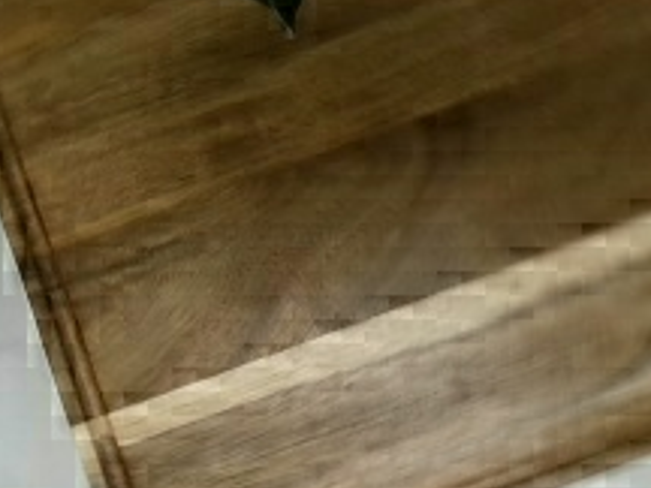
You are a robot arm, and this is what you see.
Query: camera to the point at <339, 447> distance pls
A rough figure will do. Write numbers in words.
Result: Three hundred eighty-one millimetres
Query: Give the pixel coordinates of the cutting board.
Result: <444, 281>
Query: depth from camera for the point at <438, 40>
A rough figure will do. Write numbers in words.
Result: Three hundred ninety-four millimetres
